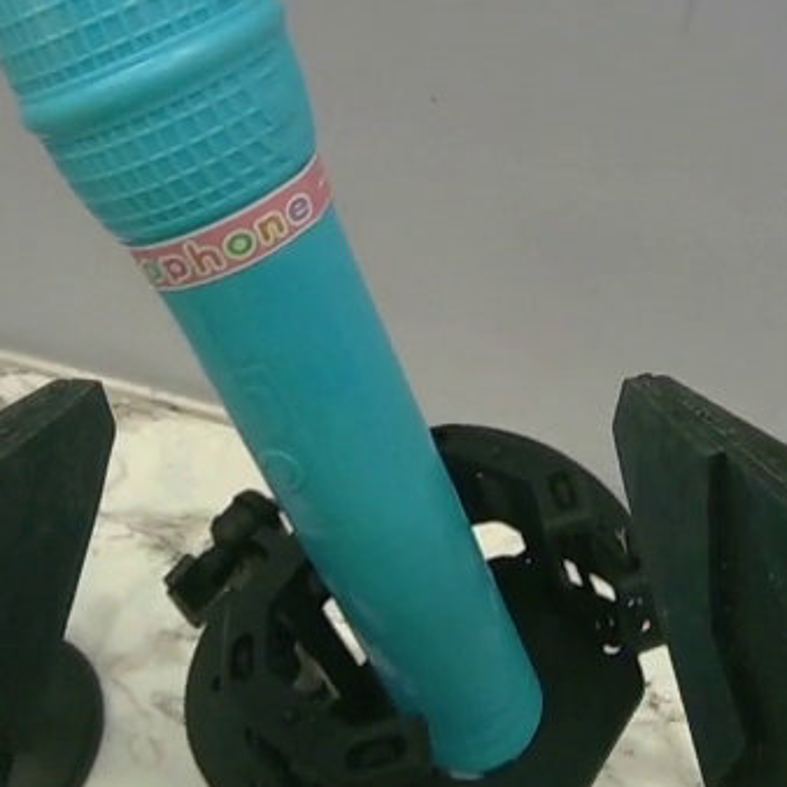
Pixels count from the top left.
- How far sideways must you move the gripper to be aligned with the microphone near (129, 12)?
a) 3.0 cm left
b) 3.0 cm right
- a
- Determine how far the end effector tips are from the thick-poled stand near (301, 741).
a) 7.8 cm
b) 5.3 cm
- a
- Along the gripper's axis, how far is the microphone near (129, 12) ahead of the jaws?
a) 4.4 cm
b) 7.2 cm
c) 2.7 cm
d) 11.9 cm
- c
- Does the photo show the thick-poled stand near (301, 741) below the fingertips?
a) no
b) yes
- b
